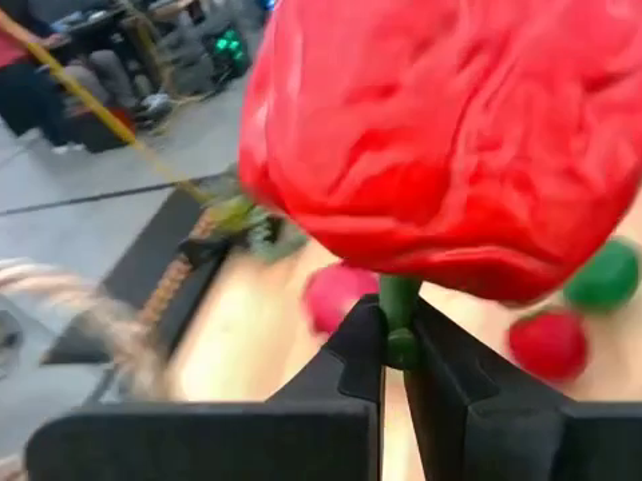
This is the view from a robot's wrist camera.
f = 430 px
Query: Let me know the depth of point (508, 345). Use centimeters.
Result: 35 centimeters, roughly.
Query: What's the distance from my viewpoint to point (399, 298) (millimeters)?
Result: 89 millimeters, roughly.
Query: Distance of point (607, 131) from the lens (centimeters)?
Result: Around 7 centimeters.
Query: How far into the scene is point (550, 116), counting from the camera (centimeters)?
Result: About 7 centimeters from the camera.
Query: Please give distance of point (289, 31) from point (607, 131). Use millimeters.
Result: It comes to 57 millimeters.
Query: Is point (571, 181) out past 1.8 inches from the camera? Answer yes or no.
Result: yes
